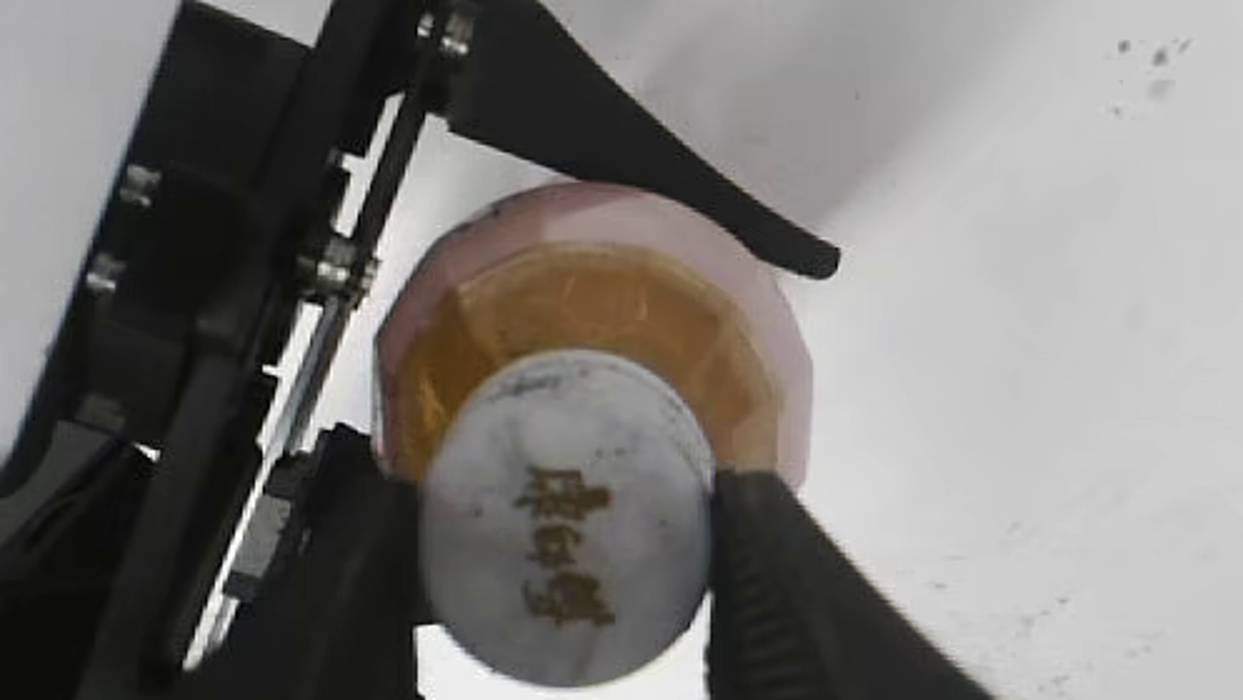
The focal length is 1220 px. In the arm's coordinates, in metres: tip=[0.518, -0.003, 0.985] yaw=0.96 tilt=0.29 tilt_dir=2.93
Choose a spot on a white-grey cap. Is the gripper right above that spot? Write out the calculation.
White-grey cap: pixel (571, 471)
Where the gripper would land: (570, 570)
Offset right in the image ≈ 0.000 m
Offset up in the image ≈ 0.012 m
Image right, in the arm's axes = (cos(yaw), sin(yaw)) = (cos(0.96), sin(0.96)) = (0.574, 0.819)
Image up, in the arm's axes = (-sin(yaw), cos(yaw)) = (-0.819, 0.574)
Move = offset right × image right + offset up × image up = 0.000 × (0.574, 0.819) + 0.012 × (-0.819, 0.574) = (-0.010, 0.007) m
Goal = tip + move = (0.518, -0.003) + (-0.010, 0.007) = (0.508, 0.004) m
Distance to move = √((-0.010)² + 0.007²) = 0.012 m
Lined up (within 0.02 m)? 0.012 < 0.02, so yes
